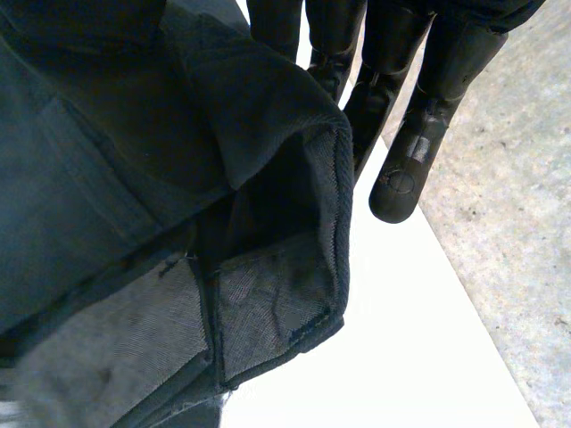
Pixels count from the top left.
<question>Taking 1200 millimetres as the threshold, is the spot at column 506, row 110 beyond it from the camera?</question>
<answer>No</answer>
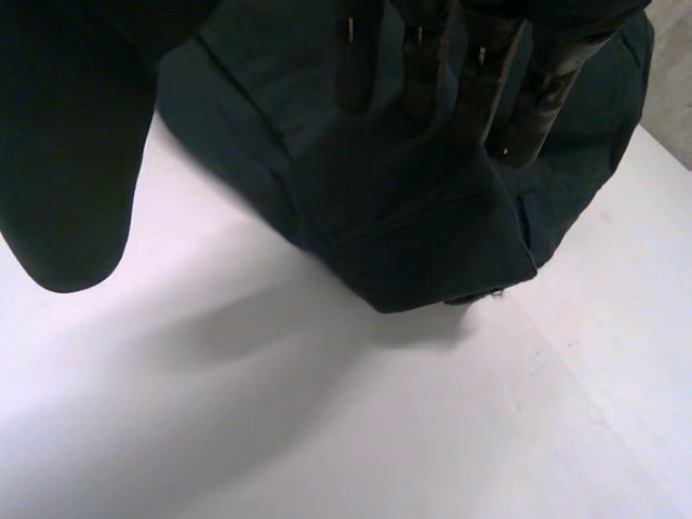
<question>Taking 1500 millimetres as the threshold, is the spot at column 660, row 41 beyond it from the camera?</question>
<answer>No</answer>
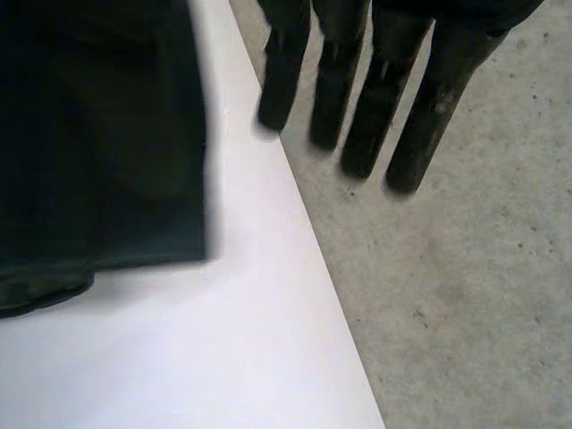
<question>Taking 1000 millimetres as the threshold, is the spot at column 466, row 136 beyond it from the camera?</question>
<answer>No</answer>
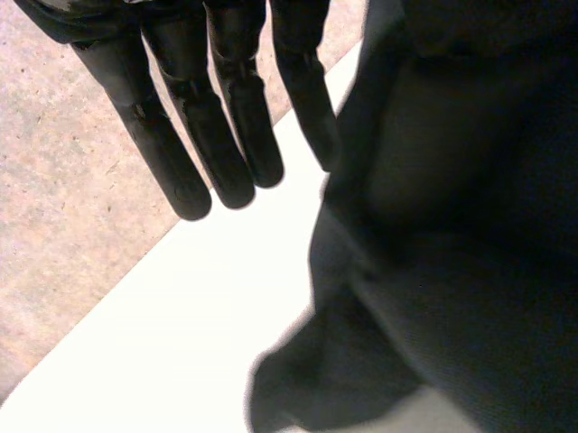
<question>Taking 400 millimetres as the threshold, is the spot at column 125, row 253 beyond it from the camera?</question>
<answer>Yes</answer>
